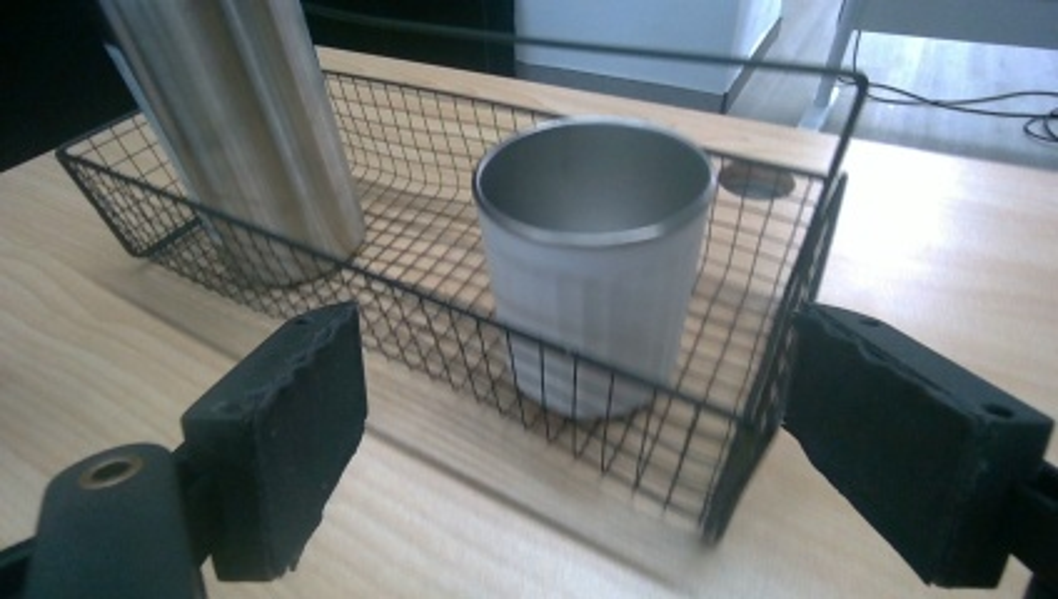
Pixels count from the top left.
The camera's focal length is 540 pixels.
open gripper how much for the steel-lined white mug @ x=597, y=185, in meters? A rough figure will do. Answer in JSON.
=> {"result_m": 0.07}
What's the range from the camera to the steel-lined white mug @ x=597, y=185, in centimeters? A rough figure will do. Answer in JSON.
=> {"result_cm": 24}
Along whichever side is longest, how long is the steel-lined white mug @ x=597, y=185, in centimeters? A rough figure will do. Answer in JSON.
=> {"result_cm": 13}
